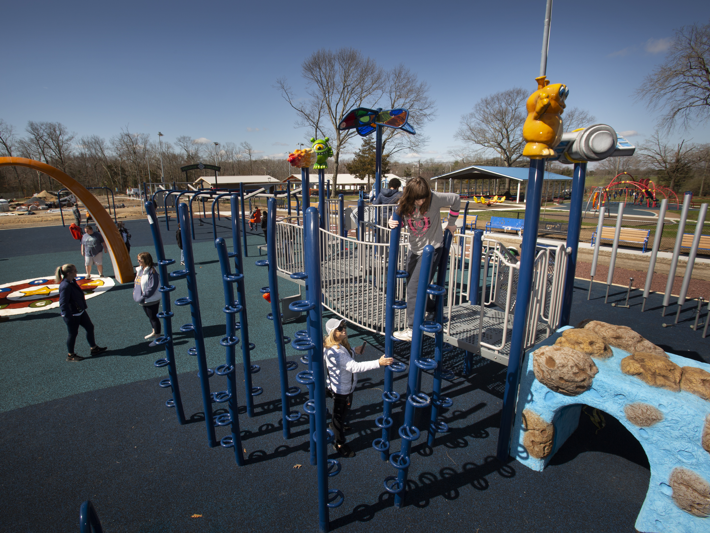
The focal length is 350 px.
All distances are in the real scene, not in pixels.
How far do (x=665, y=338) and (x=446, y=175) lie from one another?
57.2ft

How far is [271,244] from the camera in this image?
3309 millimetres

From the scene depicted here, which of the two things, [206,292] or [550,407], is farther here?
[206,292]

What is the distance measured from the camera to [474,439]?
3.79 meters

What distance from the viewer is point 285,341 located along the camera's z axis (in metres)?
3.76

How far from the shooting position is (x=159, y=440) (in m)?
3.66

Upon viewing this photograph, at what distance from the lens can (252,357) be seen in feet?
18.0

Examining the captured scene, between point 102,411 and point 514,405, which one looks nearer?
point 514,405

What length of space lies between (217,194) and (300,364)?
911cm

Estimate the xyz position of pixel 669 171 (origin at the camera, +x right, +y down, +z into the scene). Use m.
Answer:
(34.80, -10.52, 40.28)

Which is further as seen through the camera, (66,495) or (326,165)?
(326,165)

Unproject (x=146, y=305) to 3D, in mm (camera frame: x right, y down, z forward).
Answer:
(-3419, 642, 5569)

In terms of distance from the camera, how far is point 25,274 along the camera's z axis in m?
10.5

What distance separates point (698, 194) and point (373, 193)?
168 feet

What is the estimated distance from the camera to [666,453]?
2.79 m

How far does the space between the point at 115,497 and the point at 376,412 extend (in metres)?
2.66

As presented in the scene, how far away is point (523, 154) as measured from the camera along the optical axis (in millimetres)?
2640

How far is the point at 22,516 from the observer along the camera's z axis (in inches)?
109

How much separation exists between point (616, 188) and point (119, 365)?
36345 mm

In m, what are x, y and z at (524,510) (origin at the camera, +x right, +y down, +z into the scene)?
(1.40, 2.02, 2.96)

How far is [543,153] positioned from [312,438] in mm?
3101

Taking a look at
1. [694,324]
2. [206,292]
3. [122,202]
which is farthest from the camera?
[122,202]

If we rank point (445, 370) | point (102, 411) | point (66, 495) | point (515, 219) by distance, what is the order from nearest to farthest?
point (66, 495)
point (102, 411)
point (445, 370)
point (515, 219)
